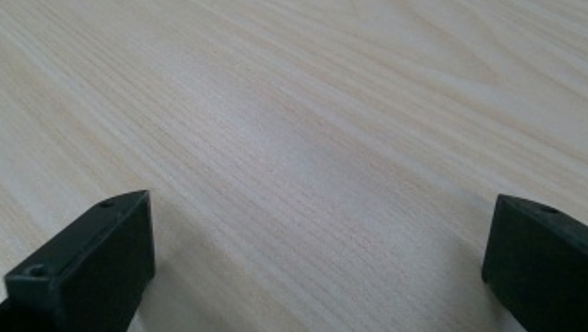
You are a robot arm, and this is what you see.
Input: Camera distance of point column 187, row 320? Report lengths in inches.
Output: approx. 3.7 inches
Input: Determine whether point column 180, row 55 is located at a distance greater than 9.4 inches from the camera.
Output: no
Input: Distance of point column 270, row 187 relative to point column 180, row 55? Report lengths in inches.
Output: approx. 2.5 inches
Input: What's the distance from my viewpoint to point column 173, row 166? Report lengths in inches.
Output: approx. 4.5 inches
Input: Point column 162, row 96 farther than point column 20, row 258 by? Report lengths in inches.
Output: approx. 1.2 inches
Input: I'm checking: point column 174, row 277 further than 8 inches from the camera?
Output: no
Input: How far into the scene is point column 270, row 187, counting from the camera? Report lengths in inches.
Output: approx. 4.4 inches
